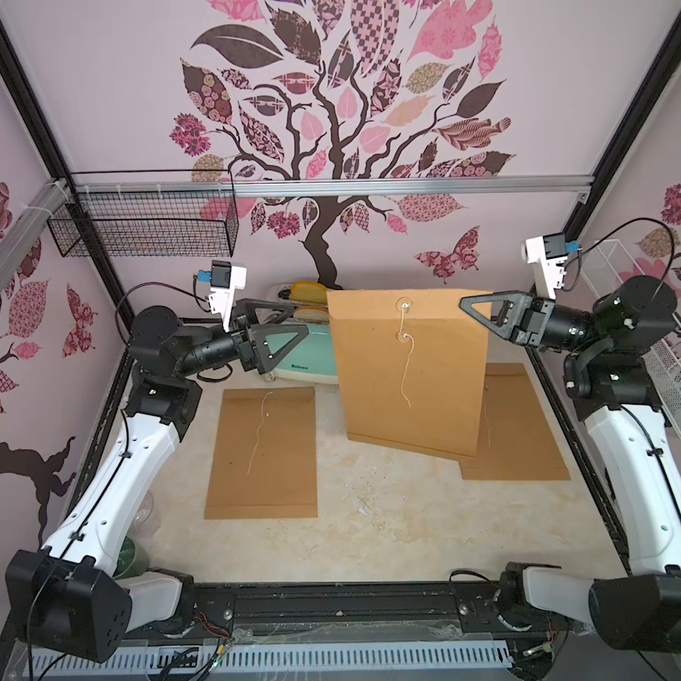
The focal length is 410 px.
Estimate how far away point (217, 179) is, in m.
0.94
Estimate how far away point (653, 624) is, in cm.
38.9
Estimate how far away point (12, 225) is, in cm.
77.4
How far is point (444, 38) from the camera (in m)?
0.74
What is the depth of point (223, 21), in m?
0.72
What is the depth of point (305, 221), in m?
1.04
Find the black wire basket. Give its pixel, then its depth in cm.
(192, 211), 95.1 cm
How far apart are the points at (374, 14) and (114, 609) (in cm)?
96.4
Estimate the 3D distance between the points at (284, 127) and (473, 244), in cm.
56.7
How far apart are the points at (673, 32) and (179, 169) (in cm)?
96.8
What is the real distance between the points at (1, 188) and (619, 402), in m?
1.02
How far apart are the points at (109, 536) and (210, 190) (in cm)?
75.0
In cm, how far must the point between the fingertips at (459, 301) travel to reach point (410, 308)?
6.8
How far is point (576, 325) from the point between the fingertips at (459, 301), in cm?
14.4
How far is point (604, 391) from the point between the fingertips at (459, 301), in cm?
20.2
